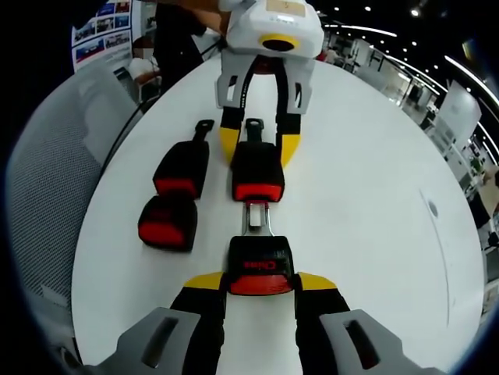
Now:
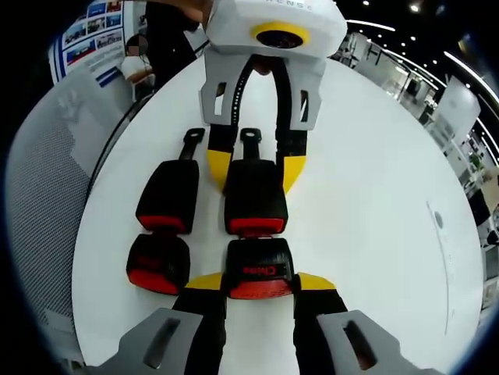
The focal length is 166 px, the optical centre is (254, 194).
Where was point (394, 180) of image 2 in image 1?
[386, 169]
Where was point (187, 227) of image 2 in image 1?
[197, 192]
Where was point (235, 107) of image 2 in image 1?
[243, 94]
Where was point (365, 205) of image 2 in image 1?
[357, 186]
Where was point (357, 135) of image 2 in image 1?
[351, 130]
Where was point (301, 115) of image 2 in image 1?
[296, 103]
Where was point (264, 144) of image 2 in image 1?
[266, 132]
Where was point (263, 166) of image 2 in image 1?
[265, 145]
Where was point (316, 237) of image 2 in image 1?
[311, 208]
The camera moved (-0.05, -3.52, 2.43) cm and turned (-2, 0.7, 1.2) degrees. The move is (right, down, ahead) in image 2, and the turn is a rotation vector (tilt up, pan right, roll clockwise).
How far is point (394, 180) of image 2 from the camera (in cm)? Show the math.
Same point in image 1: (386, 169)
Lens distortion: too large to triangulate
Depth ≈ 21.5 cm
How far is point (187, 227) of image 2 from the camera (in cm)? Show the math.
Same point in image 1: (197, 192)
Lens distortion: too large to triangulate
Depth ≈ 13.2 cm
